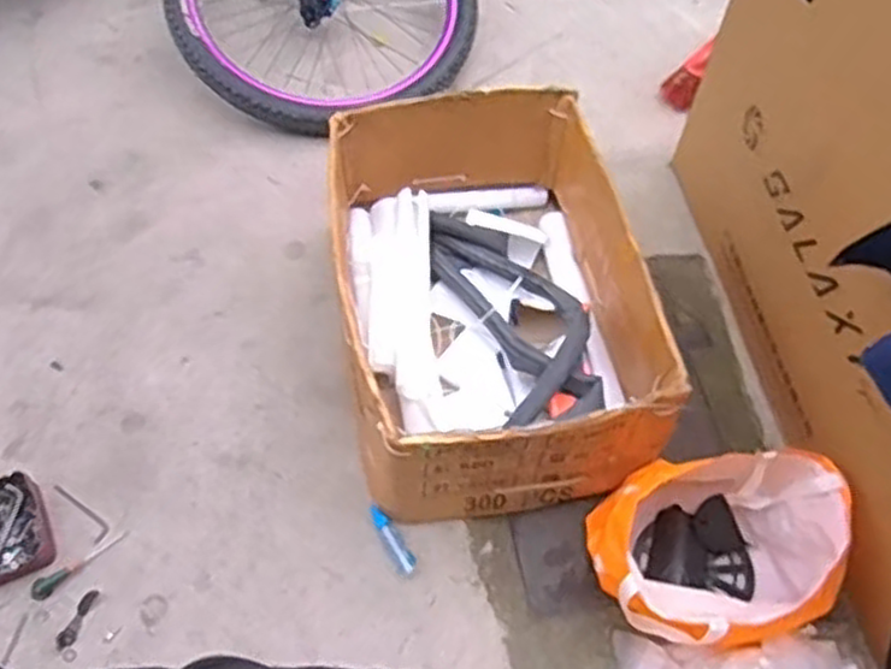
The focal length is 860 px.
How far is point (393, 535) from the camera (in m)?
1.38
